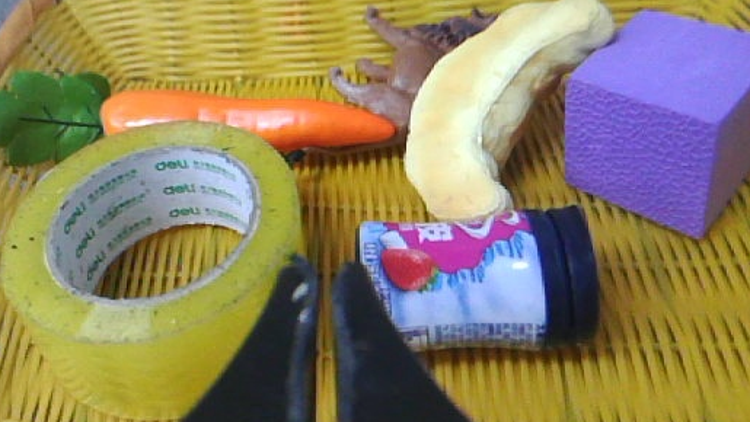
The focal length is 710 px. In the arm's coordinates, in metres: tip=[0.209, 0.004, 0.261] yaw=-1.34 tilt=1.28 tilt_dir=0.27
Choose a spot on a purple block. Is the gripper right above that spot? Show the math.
Purple block: at (669, 104)
Going straight down, the gripper lands: below the picture
Gap right in the picture ≈ 0.123 m
Gap up in the picture ≈ 0.140 m
Picture right, in the arm's axes = (cos(yaw), sin(yaw)) = (cos(-1.34), sin(-1.34)) = (0.229, -0.973)
Picture up, in the arm's axes = (-sin(yaw), cos(yaw)) = (0.973, 0.229)
Move = gap right * picture right + gap up * picture up = 0.123 * (0.229, -0.973) + 0.140 * (0.973, 0.229) = (0.164, -0.088) m
Goal = tip + move = (0.209, 0.004) + (0.164, -0.088) = (0.373, -0.084) m
Length of the move = sqrt(0.164^2 + (-0.088)^2) = 0.186 m
Lined up (within 0.02 m)? 0.186 >= 0.02, so no
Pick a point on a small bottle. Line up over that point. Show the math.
Small bottle: at (507, 281)
Going straight down, the gripper lands: below the picture
Gap right in the picture ≈ 0.050 m
Gap up in the picture ≈ 0.083 m
Picture right, in the arm's axes = (cos(yaw), sin(yaw)) = (cos(-1.34), sin(-1.34)) = (0.229, -0.973)
Picture up, in the arm's axes = (-sin(yaw), cos(yaw)) = (0.973, 0.229)
Move = gap right * picture right + gap up * picture up = 0.050 * (0.229, -0.973) + 0.083 * (0.973, 0.229) = (0.092, -0.030) m
Goal = tip + move = (0.209, 0.004) + (0.092, -0.030) = (0.301, -0.026) m
Length of the move = sqrt(0.092^2 + (-0.030)^2) = 0.097 m
Already lined up (within 0.02 m)? 0.097 >= 0.02, so no
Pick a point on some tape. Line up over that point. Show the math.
Tape: at (139, 358)
Going straight down, the gripper lands: below the picture
Gap right in the picture ≈ -0.073 m
Gap up in the picture ≈ 0.067 m
Picture right, in the arm's axes = (cos(yaw), sin(yaw)) = (cos(-1.34), sin(-1.34)) = (0.229, -0.973)
Picture up, in the arm's axes = (-sin(yaw), cos(yaw)) = (0.973, 0.229)
Move = gap right * picture right + gap up * picture up = -0.073 * (0.229, -0.973) + 0.067 * (0.973, 0.229) = (0.048, 0.086) m
Goal = tip + move = (0.209, 0.004) + (0.048, 0.086) = (0.257, 0.090) m
Length of the move = sqrt(0.048^2 + 0.086^2) = 0.098 m
Already lined up (within 0.02 m)? 0.098 >= 0.02, so no
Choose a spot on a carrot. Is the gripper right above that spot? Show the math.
Carrot: at (290, 122)
Going straight down, the gripper lands: below the picture
Gap right in the picture ≈ -0.025 m
Gap up in the picture ≈ 0.197 m
Picture right, in the arm's axes = (cos(yaw), sin(yaw)) = (cos(-1.34), sin(-1.34)) = (0.229, -0.973)
Picture up, in the arm's axes = (-sin(yaw), cos(yaw)) = (0.973, 0.229)
Move = gap right * picture right + gap up * picture up = -0.025 * (0.229, -0.973) + 0.197 * (0.973, 0.229) = (0.186, 0.069) m
Goal = tip + move = (0.209, 0.004) + (0.186, 0.069) = (0.395, 0.073) m
Length of the move = sqrt(0.186^2 + 0.069^2) = 0.198 m
Lined up (within 0.02 m)? 0.198 >= 0.02, so no
